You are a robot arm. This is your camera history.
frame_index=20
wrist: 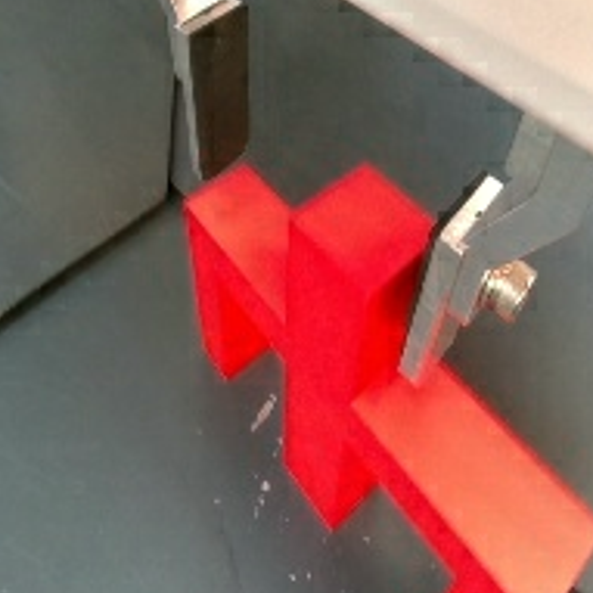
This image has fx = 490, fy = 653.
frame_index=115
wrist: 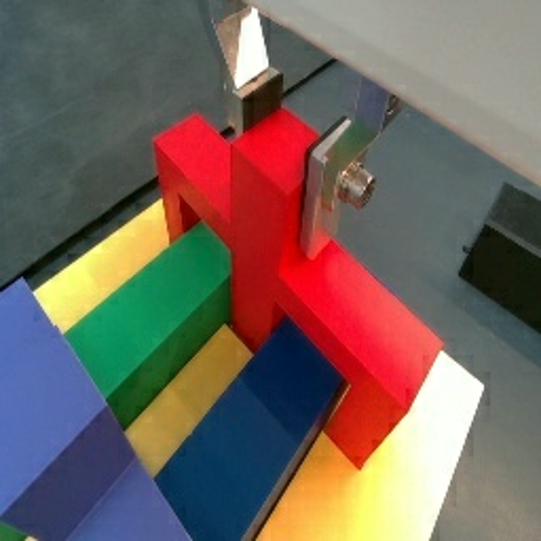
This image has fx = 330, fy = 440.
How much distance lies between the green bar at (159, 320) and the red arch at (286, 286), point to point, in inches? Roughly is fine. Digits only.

3

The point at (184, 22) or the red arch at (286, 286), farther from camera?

point at (184, 22)

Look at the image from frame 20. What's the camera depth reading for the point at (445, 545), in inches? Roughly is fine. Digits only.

5

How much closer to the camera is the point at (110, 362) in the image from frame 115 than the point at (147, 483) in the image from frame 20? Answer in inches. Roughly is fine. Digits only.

2

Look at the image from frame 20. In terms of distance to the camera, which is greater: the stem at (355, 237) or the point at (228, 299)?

point at (228, 299)

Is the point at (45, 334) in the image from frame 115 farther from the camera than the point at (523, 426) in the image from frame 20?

no

